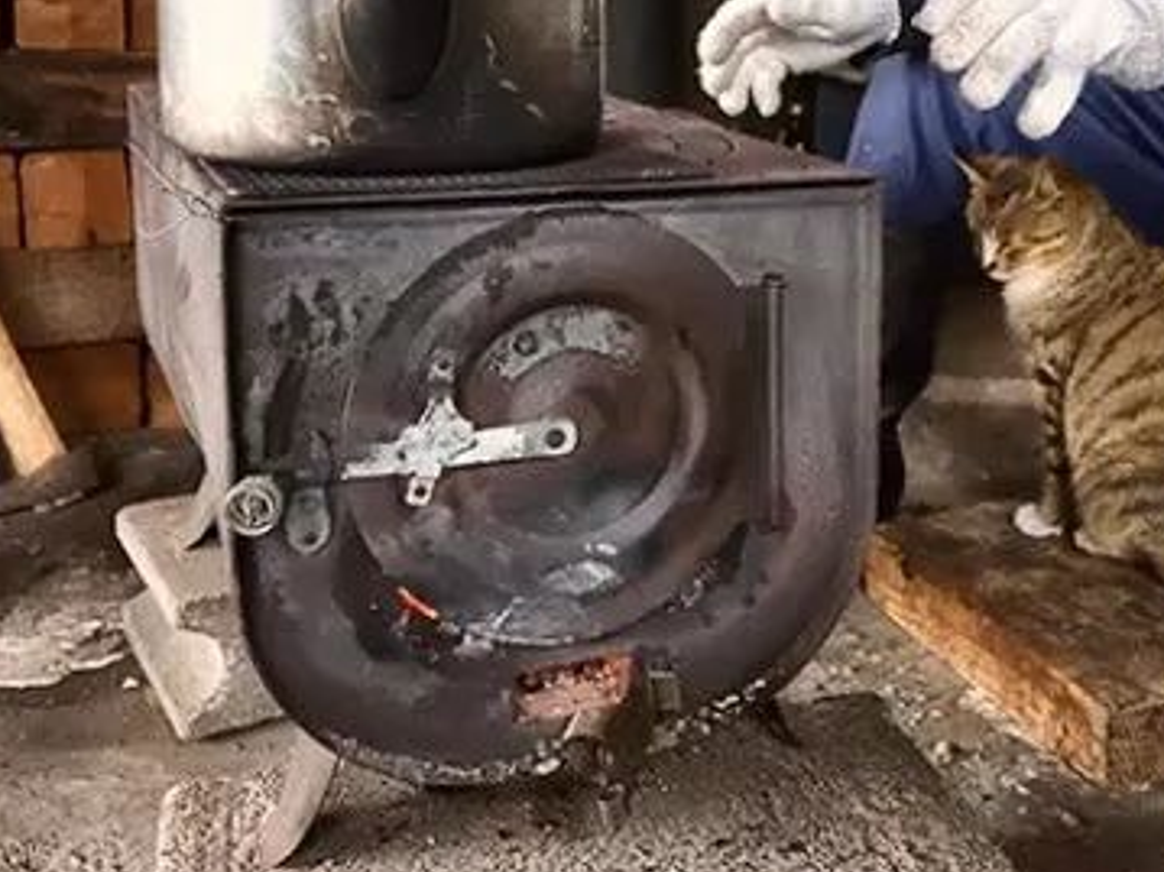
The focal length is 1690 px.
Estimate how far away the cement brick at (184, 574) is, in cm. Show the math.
Edges: (157, 498), (210, 635)
Physical size ≈ 18.0 cm
Apparent size = √((210 - 157)² + (635 - 498)²) = 147 px
Distance from the camera = focal length · physical size / apparent size = 1690 · 18.0 / 147 = 206.9 cm
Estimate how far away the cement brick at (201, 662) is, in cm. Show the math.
Edges: (145, 590), (224, 736)
Physical size ≈ 20.3 cm
Apparent size = √((224 - 145)² + (736 - 590)²) = 166 px
Distance from the camera = focal length · physical size / apparent size = 1690 · 20.3 / 166 = 206.7 cm
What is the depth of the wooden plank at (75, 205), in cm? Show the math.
Edges: (21, 199), (130, 199)
Physical size ≈ 18.3 cm
Apparent size = 130 - 21 = 109 px
Distance from the camera = focal length · physical size / apparent size = 1690 · 18.3 / 109 = 283.7 cm
